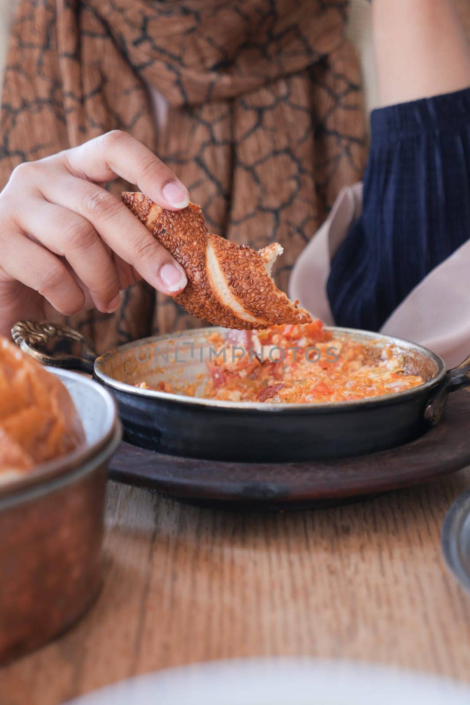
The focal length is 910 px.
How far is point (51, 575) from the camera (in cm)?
28.4
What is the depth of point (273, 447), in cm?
35.7
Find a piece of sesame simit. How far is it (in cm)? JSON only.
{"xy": [219, 269], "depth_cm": 42.9}
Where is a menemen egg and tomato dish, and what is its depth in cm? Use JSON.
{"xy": [297, 367], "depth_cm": 45.7}
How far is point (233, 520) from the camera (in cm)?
35.4
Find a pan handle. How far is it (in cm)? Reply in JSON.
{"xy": [57, 336], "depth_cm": 44.4}
